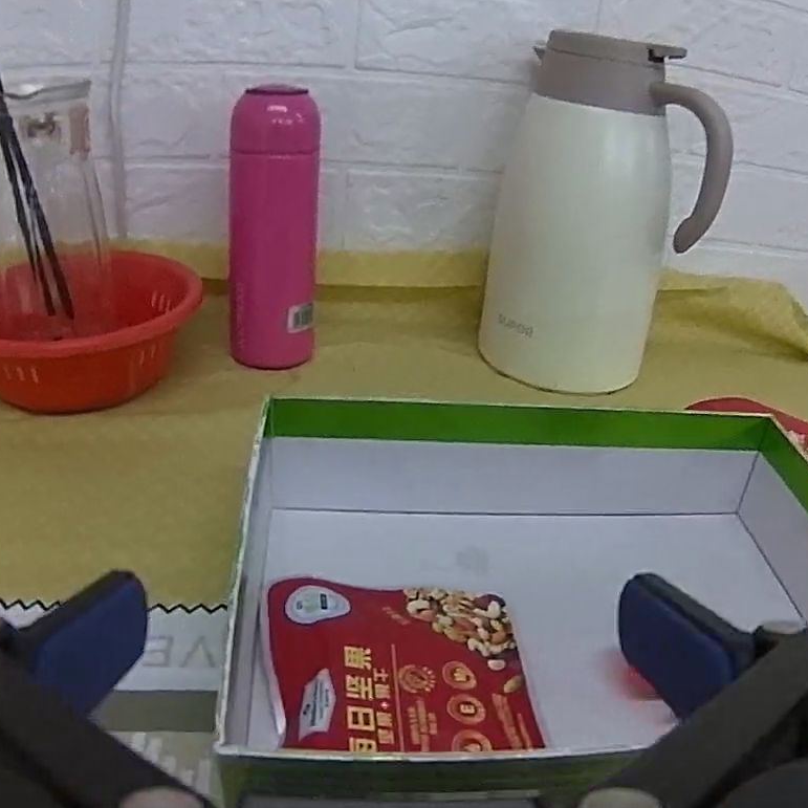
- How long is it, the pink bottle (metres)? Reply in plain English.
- around 0.201 m
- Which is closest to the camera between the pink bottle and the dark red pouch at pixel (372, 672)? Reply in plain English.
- The dark red pouch is the nearer one.
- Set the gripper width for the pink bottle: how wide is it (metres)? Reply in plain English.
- That'd be about 0.061 m.
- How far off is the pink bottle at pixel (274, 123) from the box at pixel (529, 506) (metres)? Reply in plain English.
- The distance is about 0.293 m.
